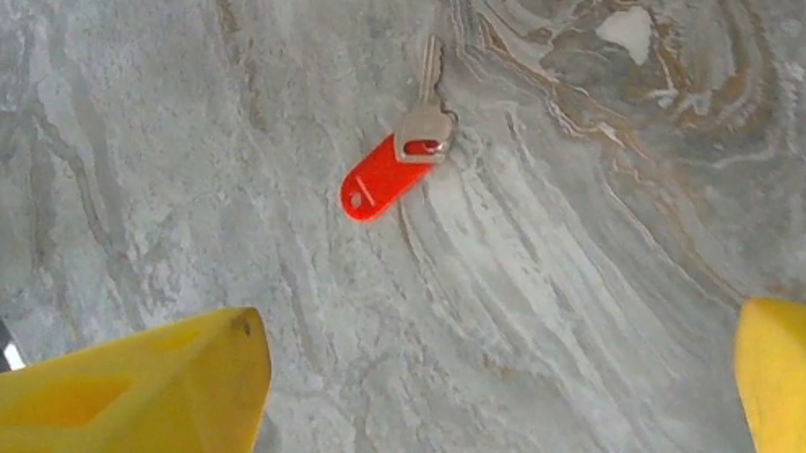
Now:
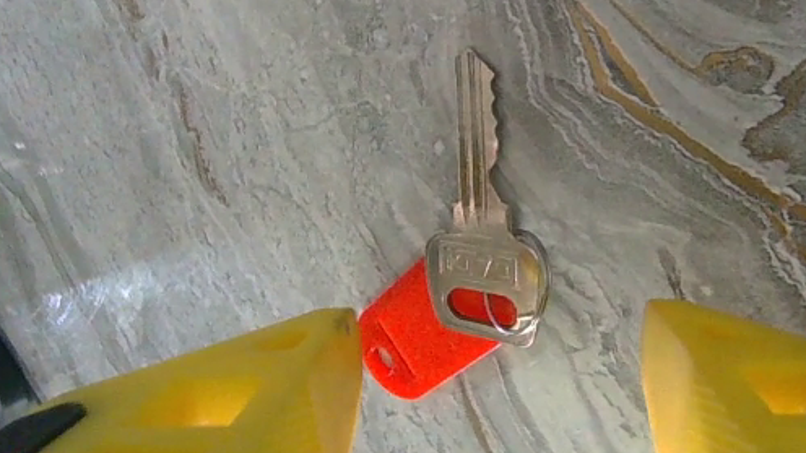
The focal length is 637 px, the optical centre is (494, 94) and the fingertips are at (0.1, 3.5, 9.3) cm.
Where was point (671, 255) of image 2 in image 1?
[510, 114]
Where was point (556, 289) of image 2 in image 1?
[458, 140]
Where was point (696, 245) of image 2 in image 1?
[520, 108]
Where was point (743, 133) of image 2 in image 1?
[539, 59]
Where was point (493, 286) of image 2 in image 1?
[428, 136]
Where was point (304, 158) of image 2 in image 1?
[329, 97]
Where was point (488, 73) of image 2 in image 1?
[439, 44]
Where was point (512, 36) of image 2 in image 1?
[453, 29]
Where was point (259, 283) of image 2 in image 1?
[275, 178]
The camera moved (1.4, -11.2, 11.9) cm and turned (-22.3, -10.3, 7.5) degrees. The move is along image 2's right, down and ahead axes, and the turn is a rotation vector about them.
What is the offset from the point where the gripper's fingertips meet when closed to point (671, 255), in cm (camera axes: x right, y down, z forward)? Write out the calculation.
Match in image 1: (510, 114)
Lens distortion: small
Corrected for the turn = (510, 114) rotated by (22.3, 10.3, -7.5) degrees = (618, -157)
Parallax in y = -157 - 255 = -412 px
Pixels from centre = -157 - 94 = -251 px
Depth = (focal length · move down - pixels from centre · move ahead) / parallax = (637 · (-11.2) - (-251) · 11.9) / (-412) = (-7134.4 - (-2986.9)) / (-412) = -4147.5 / (-412) = 10.1 cm
Right of the camera = (x - centre x) · depth / focal length = (671 - 494) · 10.1 / 637 = 2.8 cm
Down from the camera = (y - centre y) · depth / focal length = (255 - 94) · 10.1 / 637 = 2.6 cm
Offset = (right, down, depth) - fingertips = (2.8, 2.6, 10.1) - (0.1, 3.5, 9.3) = (2.7, -0.9, 0.8) cm
Between the fingers? maybe
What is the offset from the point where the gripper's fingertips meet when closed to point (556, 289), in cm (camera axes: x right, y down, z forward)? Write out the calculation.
Match in image 1: (458, 140)
Lens distortion: small
Corrected for the turn = (458, 140) rotated by (22.3, 10.3, -7.5) degrees = (565, -119)
Parallax in y = -119 - 289 = -408 px
Pixels from centre = -119 - 94 = -213 px
Depth = (focal length · move down - pixels from centre · move ahead) / parallax = (637 · (-11.2) - (-213) · 11.9) / (-408) = (-7134.4 - (-2534.7)) / (-408) = -4599.7 / (-408) = 11.3 cm
Right of the camera = (x - centre x) · depth / focal length = (556 - 494) · 11.3 / 637 = 1.1 cm
Down from the camera = (y - centre y) · depth / focal length = (289 - 94) · 11.3 / 637 = 3.5 cm
Offset = (right, down, depth) - fingertips = (1.1, 3.5, 11.3) - (0.1, 3.5, 9.3) = (1.0, 0.0, 2.0) cm
Between the fingers? no
